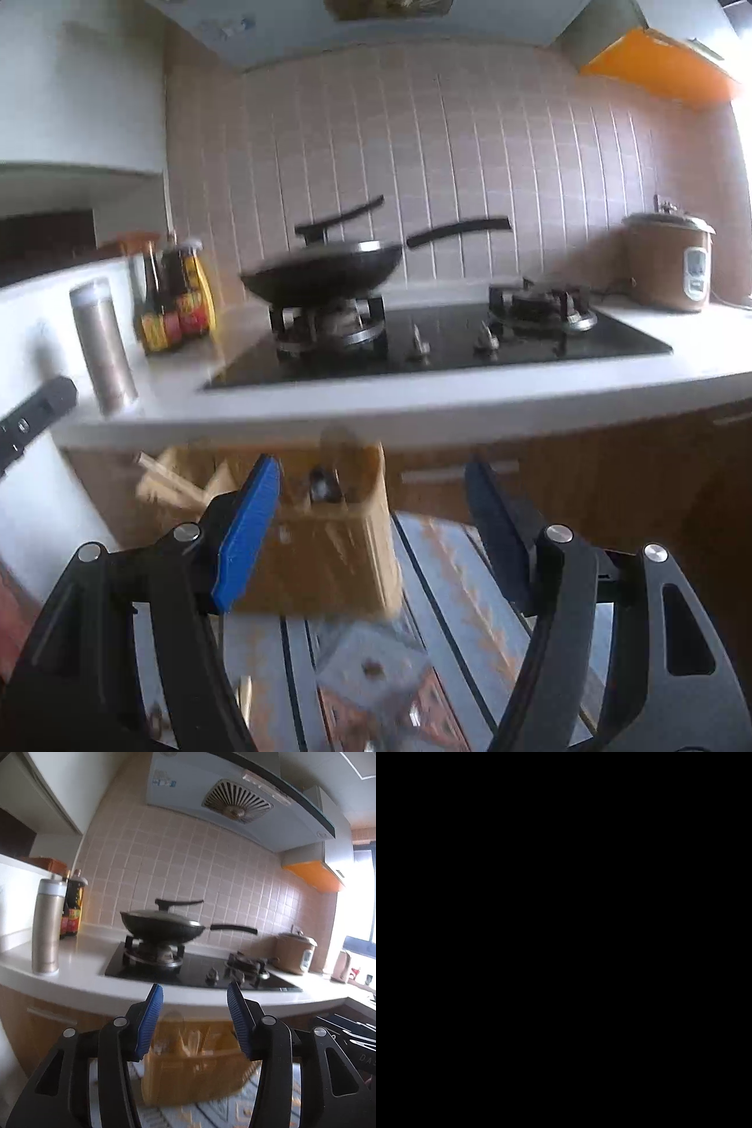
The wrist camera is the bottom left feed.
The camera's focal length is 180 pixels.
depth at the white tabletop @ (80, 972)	37 cm.
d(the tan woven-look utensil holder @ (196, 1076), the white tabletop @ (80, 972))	34 cm.
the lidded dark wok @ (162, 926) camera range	52 cm.
